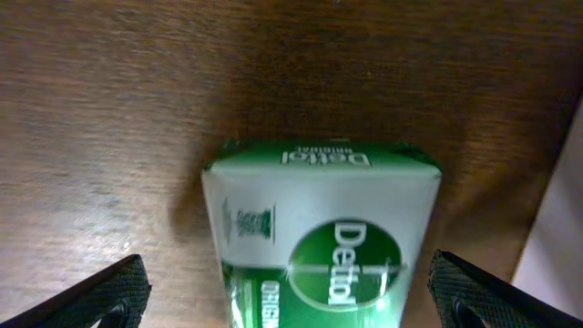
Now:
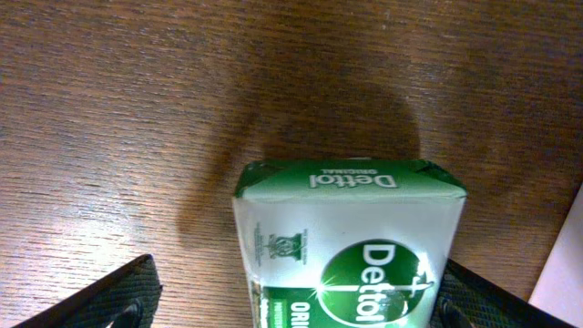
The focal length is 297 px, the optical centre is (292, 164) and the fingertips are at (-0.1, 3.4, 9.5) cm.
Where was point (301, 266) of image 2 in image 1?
[270, 244]
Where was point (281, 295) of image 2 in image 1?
[251, 275]
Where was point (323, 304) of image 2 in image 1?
[294, 285]
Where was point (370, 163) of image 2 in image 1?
[347, 143]
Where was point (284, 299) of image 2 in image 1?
[254, 279]
